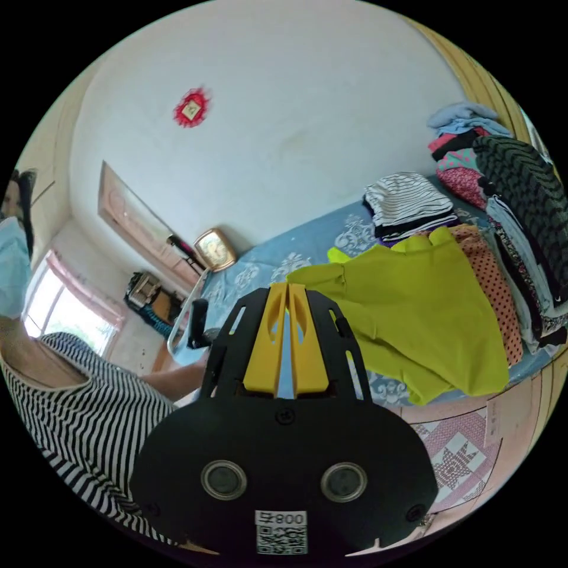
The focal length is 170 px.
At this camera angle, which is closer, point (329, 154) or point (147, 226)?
point (329, 154)

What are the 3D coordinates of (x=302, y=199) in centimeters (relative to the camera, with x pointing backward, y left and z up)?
(-96.7, -10.2, 56.4)

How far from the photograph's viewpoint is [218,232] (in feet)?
4.194

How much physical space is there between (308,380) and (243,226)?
1.322m

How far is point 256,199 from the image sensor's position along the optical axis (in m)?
1.018

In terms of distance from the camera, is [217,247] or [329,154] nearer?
[329,154]

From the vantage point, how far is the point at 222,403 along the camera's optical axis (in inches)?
1.83

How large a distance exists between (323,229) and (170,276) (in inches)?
94.01

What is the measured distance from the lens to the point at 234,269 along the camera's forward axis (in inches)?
52.43

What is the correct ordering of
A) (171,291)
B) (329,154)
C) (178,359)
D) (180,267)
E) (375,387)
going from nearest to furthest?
(375,387), (329,154), (178,359), (180,267), (171,291)

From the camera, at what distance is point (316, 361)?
0.068 metres

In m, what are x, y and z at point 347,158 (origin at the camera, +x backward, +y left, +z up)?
(-0.708, -0.334, 0.707)

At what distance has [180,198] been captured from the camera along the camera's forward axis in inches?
42.35

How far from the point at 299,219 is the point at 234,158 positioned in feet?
1.937

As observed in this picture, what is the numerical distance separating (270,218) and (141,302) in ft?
7.740

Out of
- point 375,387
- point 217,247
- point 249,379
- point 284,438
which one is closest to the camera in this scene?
point 284,438

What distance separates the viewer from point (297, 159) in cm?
76.9

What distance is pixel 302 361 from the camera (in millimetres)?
68

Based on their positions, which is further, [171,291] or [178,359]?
[171,291]

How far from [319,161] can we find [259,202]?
47.7cm

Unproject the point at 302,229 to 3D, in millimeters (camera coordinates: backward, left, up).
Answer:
(-1054, -106, 391)

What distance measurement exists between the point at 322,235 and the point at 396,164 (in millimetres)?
620

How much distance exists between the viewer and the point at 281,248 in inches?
41.70
